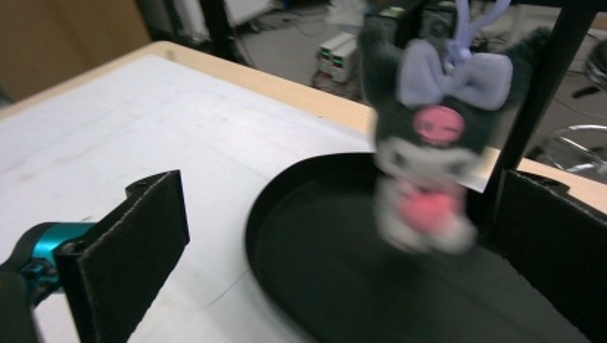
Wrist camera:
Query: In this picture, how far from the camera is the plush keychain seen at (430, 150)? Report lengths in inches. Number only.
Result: 6.3
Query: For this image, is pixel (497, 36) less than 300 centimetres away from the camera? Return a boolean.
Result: true
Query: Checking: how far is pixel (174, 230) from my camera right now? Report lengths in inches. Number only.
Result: 3.4
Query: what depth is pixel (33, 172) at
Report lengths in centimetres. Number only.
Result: 36.5
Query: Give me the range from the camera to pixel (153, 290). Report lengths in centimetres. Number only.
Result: 7.6
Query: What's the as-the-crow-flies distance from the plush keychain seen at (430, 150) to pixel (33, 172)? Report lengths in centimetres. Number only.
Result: 42.6
